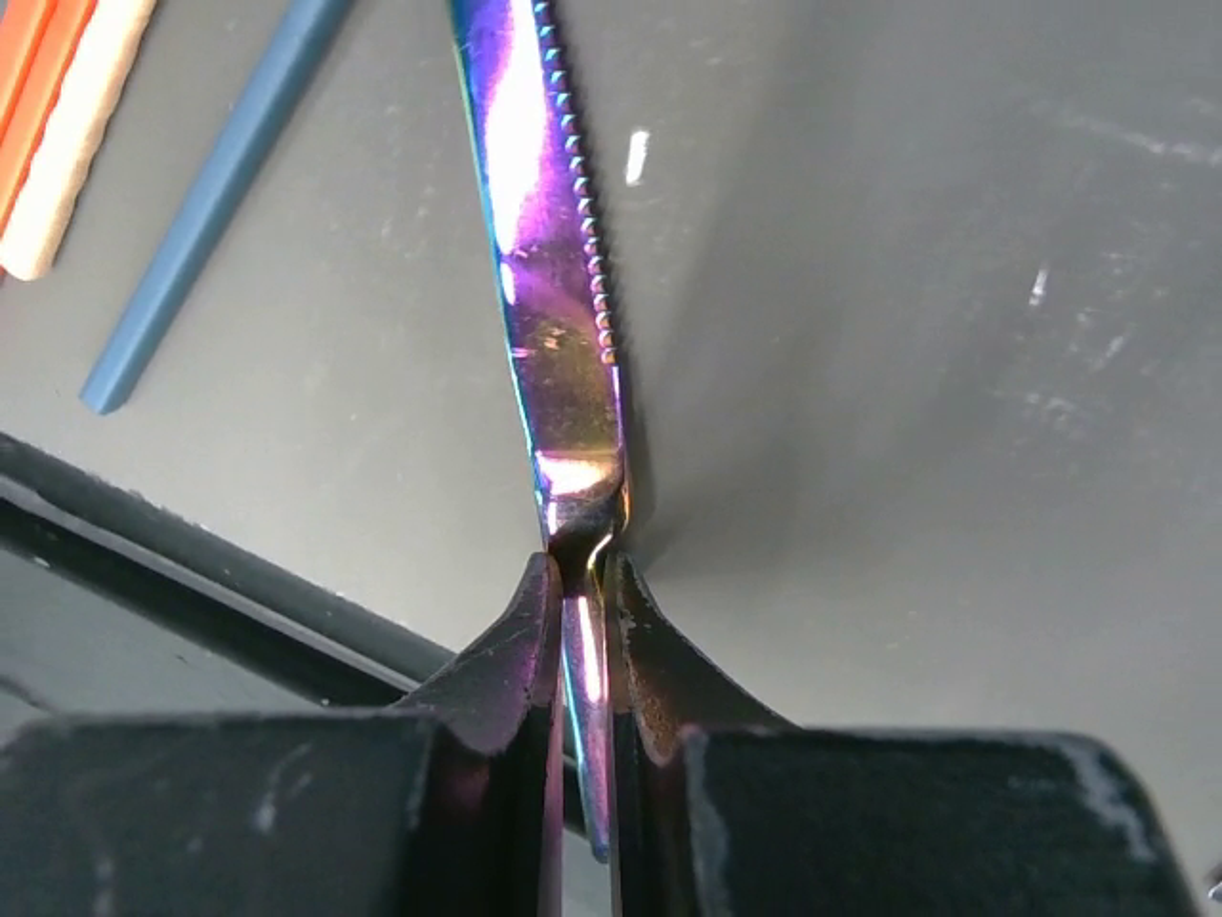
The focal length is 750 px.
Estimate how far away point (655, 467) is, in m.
0.14
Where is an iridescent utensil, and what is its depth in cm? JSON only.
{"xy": [531, 163], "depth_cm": 11.6}
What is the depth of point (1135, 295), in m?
0.10
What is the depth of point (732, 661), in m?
0.15
